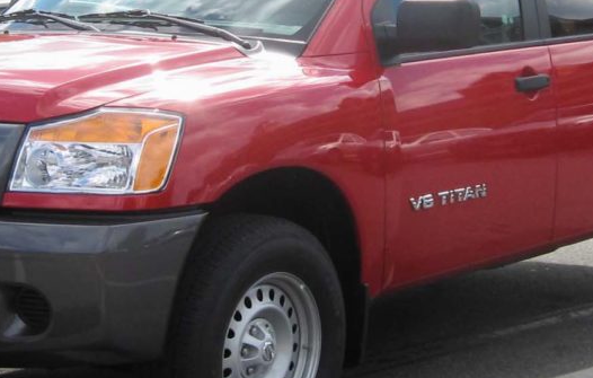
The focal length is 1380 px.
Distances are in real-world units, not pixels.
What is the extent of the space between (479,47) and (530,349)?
1622 millimetres

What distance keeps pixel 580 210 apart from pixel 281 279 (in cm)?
196

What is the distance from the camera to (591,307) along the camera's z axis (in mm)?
7362

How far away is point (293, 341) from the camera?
15.0 ft

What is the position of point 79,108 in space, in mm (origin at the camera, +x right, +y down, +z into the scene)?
(-638, -235, 4054)

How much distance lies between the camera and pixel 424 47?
16.2ft

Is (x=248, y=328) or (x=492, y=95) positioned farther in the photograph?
(x=492, y=95)

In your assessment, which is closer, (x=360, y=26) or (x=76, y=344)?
(x=76, y=344)

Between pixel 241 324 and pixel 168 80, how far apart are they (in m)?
0.80

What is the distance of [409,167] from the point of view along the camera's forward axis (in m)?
4.95

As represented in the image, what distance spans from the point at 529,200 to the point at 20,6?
2260 mm

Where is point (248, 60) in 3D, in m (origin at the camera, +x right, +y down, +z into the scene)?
(-0.16, -0.43, 4.64)

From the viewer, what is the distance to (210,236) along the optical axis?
4.26m

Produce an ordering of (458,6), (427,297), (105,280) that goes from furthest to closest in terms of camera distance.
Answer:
(427,297) → (458,6) → (105,280)

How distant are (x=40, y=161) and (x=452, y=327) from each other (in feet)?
10.6

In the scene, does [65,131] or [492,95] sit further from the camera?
[492,95]

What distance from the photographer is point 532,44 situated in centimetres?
576

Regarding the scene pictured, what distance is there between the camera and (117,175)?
399 cm

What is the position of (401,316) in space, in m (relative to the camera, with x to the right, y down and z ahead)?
(0.53, 0.64, 6.95)

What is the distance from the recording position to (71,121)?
403 centimetres

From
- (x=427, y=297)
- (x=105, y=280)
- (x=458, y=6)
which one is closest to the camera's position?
(x=105, y=280)

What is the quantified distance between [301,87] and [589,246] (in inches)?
201

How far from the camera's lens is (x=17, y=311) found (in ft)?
13.0
